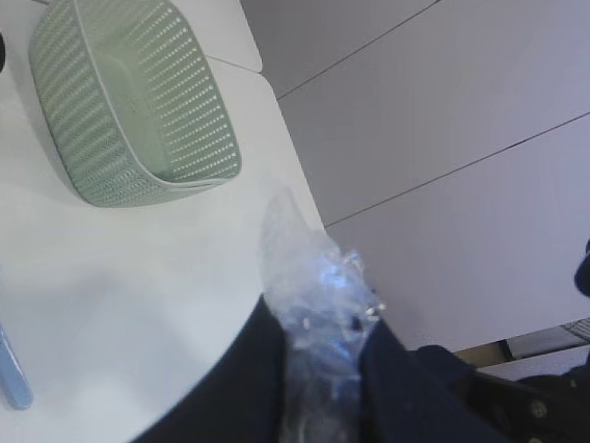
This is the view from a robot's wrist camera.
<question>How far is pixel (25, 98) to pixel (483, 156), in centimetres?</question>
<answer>101.5 centimetres</answer>
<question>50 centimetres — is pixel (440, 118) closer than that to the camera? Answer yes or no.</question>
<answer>No</answer>
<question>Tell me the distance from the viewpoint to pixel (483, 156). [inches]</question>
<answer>47.3 inches</answer>
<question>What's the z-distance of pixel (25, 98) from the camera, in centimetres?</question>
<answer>45.1 centimetres</answer>
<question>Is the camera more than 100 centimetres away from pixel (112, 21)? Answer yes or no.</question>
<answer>No</answer>
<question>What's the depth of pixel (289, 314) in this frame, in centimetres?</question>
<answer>10.3 centimetres</answer>
